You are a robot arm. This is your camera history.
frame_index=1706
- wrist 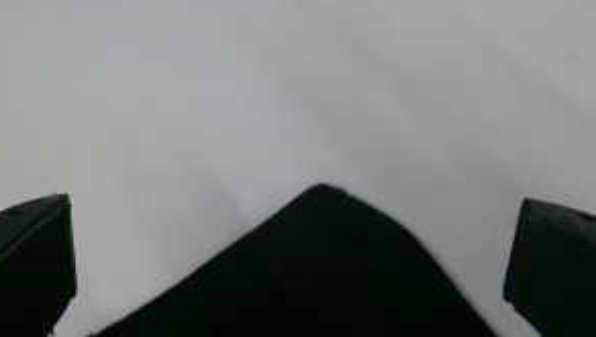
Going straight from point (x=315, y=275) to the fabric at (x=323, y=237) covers 1.2 centimetres.
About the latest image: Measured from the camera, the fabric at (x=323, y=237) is 13.8 centimetres away.
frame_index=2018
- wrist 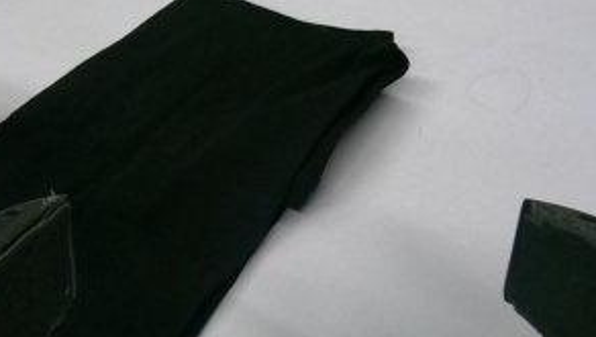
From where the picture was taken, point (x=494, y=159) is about 21.0 centimetres away.
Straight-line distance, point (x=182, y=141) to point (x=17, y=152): 11.1 centimetres.
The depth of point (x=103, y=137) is 25.5 centimetres.
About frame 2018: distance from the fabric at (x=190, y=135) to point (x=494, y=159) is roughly 15.3 centimetres
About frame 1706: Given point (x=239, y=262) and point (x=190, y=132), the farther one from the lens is point (x=190, y=132).
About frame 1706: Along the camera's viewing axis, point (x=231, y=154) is 15.9 centimetres out.
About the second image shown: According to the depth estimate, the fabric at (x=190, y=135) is 24.6 centimetres from the camera.
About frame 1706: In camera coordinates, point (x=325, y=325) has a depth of 12.8 centimetres.
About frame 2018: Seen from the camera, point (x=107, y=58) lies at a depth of 31.1 centimetres.
